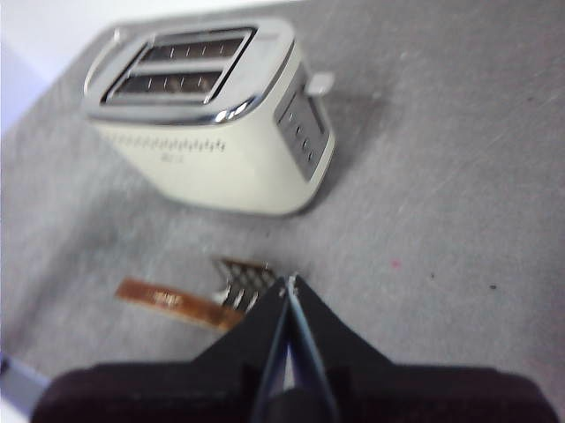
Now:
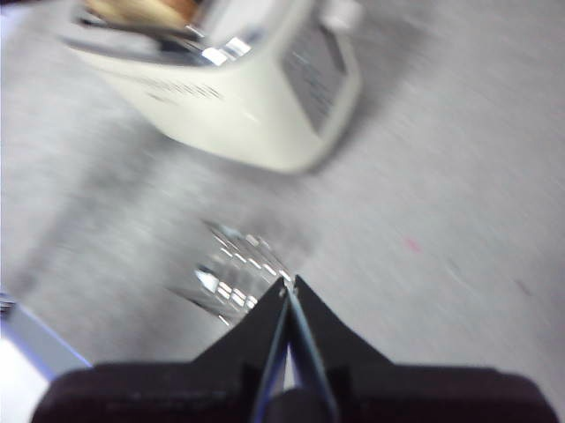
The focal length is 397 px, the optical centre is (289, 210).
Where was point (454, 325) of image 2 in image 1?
[441, 329]
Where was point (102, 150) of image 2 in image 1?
[103, 215]
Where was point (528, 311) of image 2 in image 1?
[502, 309]
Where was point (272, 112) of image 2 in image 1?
[268, 156]
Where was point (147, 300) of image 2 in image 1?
[151, 345]
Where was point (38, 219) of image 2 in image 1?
[37, 283]
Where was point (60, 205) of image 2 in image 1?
[60, 268]
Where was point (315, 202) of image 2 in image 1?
[307, 239]
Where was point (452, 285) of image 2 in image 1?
[435, 295]
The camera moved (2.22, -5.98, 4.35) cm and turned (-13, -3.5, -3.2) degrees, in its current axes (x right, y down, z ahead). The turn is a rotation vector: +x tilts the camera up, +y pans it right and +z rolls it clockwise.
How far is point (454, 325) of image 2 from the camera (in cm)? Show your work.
Same point in image 1: (441, 329)
Lens distortion: small
Without the rotation = (441, 329) rotated by (13, 3.5, 3.2) degrees = (458, 246)
Parallax in y = 246 - 325 = -79 px
Pixels from centre = 246 - 210 = 36 px
Depth = (focal length × move down - pixels from centre × move ahead) / parallax = (397 × (-5.98) - 36 × 4.35) / (-79) = (-2374.06 - 156.6) / (-79) = -2530.66 / (-79) = 32.0 cm
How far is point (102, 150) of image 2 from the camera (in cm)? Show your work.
Same point in image 1: (103, 215)
Lens distortion: small
Without the rotation = (103, 215) rotated by (13, 3.5, 3.2) degrees = (130, 115)
Parallax in y = 115 - 150 = -35 px
Pixels from centre = 115 - 210 = -95 px
Depth = (focal length × move down - pixels from centre × move ahead) / parallax = (397 × (-5.98) - (-95) × 4.35) / (-35) = (-2374.06 - (-413.25)) / (-35) = -1960.81 / (-35) = 56.0 cm
